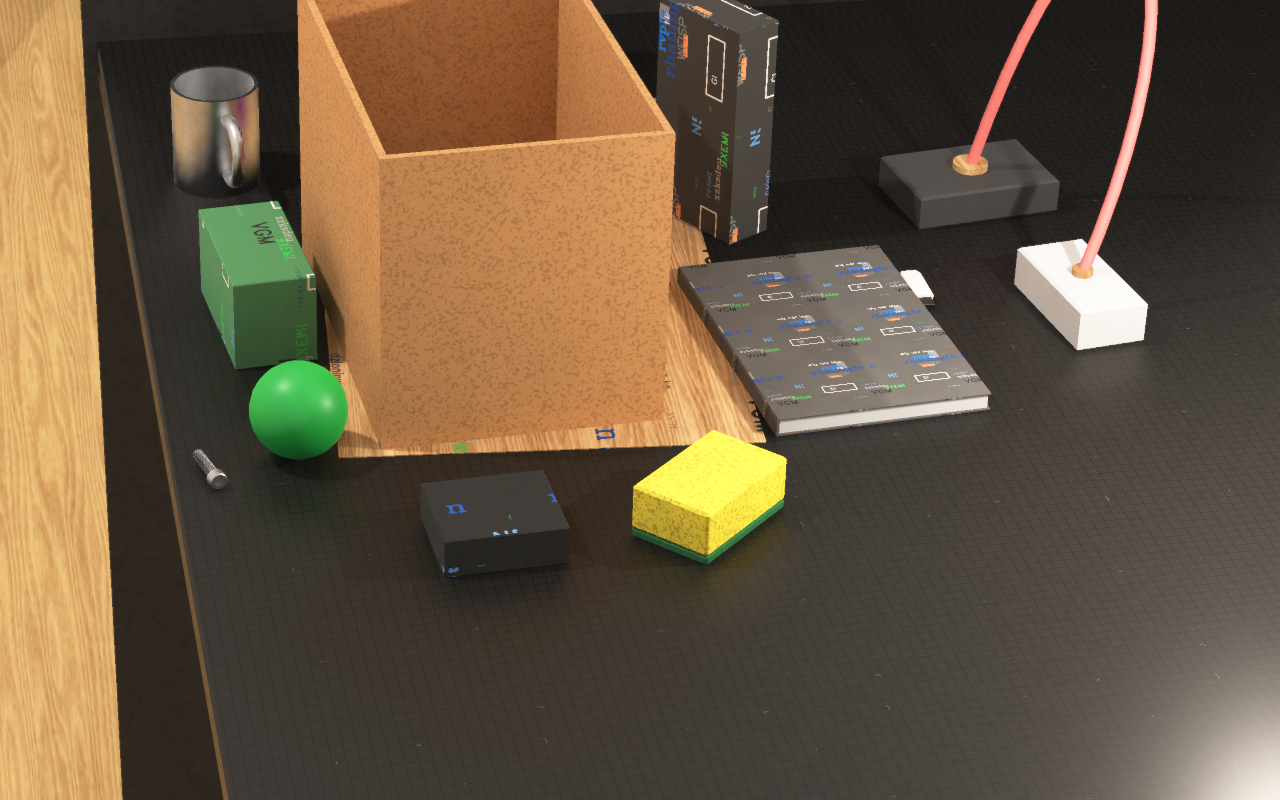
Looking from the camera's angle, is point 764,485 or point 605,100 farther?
point 605,100

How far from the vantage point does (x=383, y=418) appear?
2.31 metres

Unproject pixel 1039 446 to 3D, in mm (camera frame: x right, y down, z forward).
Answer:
(277, 32, 2357)

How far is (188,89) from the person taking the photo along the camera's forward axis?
2.66m

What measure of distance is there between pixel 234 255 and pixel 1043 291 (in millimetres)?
594

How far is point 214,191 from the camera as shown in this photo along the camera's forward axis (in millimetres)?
2641

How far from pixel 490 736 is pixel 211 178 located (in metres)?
0.74

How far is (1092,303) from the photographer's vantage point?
2.47m

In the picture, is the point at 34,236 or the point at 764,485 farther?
the point at 34,236

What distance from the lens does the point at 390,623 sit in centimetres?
214.0

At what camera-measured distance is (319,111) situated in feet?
7.96

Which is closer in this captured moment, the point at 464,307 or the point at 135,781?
the point at 464,307

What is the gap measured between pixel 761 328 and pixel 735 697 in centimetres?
44.6

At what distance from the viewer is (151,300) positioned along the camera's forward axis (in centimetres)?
249.7

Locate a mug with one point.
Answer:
(215, 131)

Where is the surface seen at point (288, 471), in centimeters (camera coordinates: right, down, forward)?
(-23.7, 4.8, 229.5)

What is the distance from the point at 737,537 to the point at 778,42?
810 mm

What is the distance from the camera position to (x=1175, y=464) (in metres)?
2.34

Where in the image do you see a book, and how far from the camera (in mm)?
(831, 340), 2449 mm
